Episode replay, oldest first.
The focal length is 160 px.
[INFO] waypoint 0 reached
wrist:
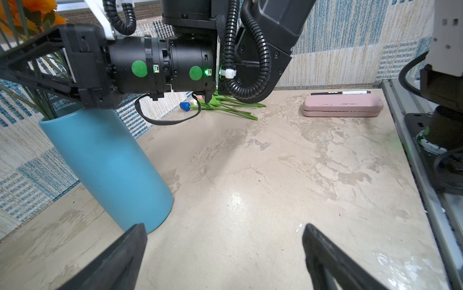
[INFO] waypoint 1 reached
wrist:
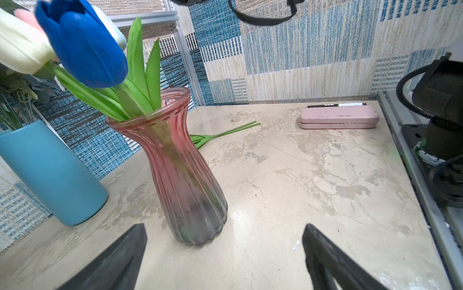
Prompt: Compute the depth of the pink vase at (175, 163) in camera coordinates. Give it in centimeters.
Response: Roughly 20.2 centimetres.

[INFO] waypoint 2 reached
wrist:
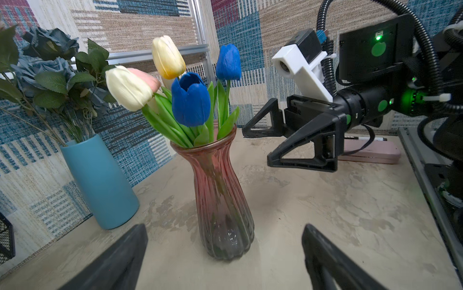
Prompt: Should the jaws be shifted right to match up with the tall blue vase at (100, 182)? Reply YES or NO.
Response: NO.

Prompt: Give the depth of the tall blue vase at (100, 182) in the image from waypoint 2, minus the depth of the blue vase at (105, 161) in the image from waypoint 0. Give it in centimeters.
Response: 15.5 centimetres.

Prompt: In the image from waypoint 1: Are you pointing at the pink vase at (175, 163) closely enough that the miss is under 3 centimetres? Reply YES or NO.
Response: NO.

